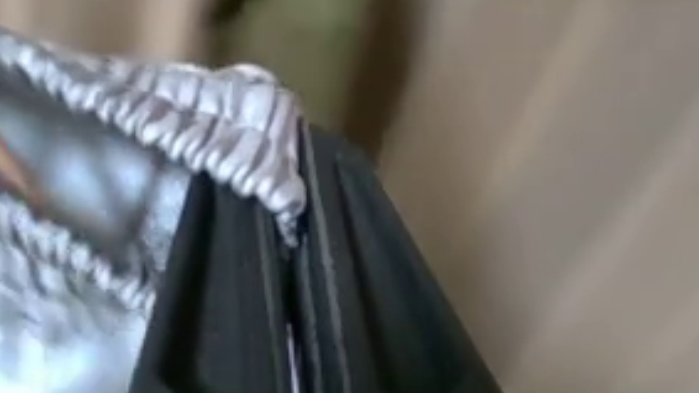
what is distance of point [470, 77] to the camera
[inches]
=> Depth: 25.7 inches.
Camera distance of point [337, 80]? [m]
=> That's 0.704 metres.
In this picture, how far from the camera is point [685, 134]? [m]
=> The camera is 0.622 metres from point [685, 134].
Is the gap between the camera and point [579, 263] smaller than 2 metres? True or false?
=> true
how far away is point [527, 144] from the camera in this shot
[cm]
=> About 67.7 centimetres.
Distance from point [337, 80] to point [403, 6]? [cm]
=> It comes to 9.8 centimetres.
